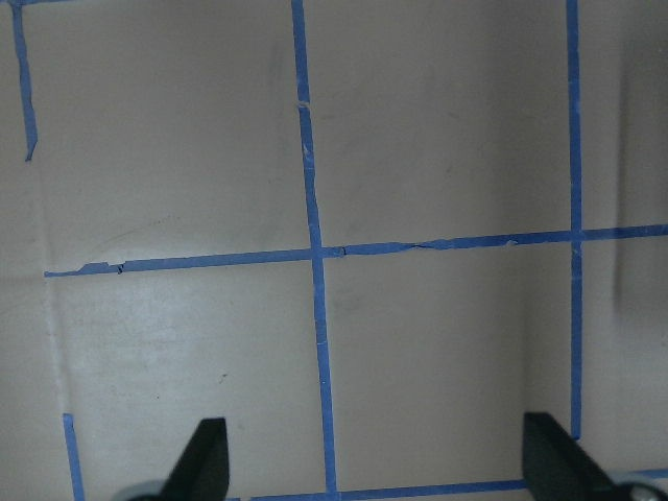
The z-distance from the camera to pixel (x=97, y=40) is 16.5 inches.
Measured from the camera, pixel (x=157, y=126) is 16.9 inches away.
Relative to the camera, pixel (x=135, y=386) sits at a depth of 18.1 inches.
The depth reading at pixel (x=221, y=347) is 17.9 inches.
